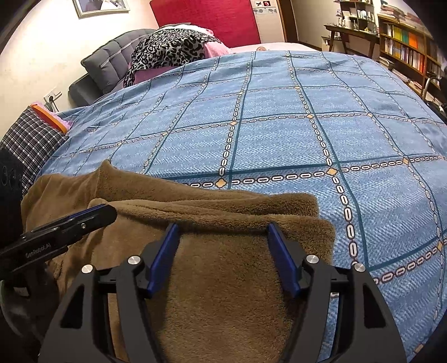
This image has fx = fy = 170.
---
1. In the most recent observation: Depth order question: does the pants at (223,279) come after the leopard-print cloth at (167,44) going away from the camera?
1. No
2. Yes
1
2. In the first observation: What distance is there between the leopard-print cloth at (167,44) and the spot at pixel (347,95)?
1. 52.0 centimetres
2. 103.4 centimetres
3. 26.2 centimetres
2
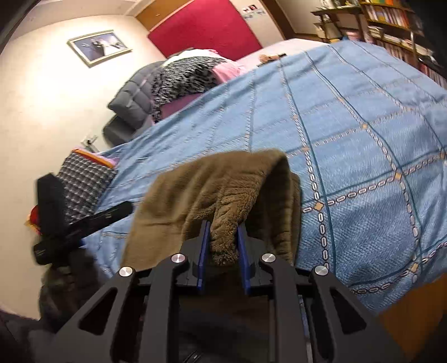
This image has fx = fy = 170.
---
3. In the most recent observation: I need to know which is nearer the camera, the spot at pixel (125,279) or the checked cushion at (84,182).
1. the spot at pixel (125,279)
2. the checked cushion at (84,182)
1
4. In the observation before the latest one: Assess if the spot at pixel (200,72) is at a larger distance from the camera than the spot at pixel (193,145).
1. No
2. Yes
2
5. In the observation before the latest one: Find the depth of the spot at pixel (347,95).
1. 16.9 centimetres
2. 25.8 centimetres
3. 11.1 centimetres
2
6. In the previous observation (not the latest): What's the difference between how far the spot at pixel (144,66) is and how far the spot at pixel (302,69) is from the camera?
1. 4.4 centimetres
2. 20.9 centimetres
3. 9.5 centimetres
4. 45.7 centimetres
4
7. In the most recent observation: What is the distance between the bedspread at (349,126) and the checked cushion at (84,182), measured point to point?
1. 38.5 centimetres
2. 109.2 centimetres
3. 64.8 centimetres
2
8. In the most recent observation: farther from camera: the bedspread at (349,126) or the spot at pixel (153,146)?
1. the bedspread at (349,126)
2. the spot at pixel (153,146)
2
